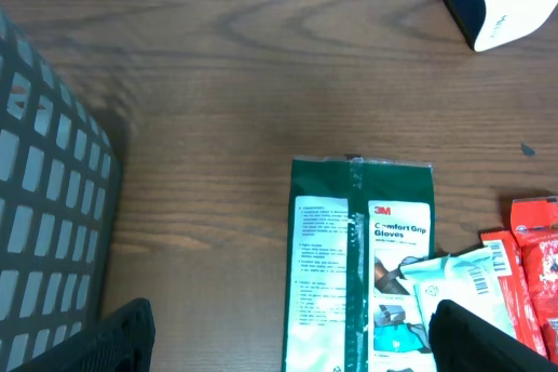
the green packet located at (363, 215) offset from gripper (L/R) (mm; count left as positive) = -69
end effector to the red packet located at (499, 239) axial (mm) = 200
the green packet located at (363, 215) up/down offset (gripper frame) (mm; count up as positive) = -90
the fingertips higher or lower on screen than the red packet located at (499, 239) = lower
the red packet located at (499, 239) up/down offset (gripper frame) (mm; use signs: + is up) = -106
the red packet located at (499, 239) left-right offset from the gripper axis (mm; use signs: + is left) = -193
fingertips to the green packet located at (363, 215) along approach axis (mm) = 216
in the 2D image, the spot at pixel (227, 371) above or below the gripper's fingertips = below
